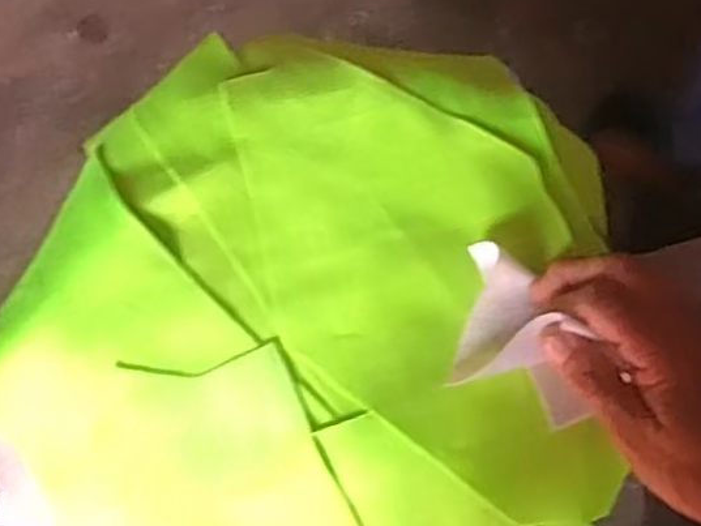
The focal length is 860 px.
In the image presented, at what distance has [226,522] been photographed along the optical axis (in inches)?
17.44

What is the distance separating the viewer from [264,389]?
1.457ft

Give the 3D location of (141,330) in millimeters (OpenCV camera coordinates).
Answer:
(-104, 32, 462)

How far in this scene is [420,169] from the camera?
17.93 inches

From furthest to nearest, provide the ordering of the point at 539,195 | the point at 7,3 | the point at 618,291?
the point at 7,3
the point at 539,195
the point at 618,291

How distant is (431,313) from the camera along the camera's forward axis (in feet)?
1.432

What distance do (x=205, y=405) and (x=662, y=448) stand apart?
219 millimetres

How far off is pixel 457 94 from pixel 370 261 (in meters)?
0.104

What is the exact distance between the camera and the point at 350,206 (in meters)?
0.459

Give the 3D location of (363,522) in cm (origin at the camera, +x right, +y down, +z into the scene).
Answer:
(0.8, 12.0, 42.6)

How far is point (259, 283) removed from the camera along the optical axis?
458 millimetres

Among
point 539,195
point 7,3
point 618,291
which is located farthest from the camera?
point 7,3

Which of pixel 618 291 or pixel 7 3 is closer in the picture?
pixel 618 291

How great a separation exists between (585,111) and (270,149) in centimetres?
52.5

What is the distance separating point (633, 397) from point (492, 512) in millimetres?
94

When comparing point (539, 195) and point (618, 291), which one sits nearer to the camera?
point (618, 291)

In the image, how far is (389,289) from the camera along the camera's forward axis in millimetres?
444

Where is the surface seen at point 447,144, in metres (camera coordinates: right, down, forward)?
(0.053, -0.064, 0.456)

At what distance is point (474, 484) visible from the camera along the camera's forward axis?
421 millimetres

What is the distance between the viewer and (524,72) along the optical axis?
927mm
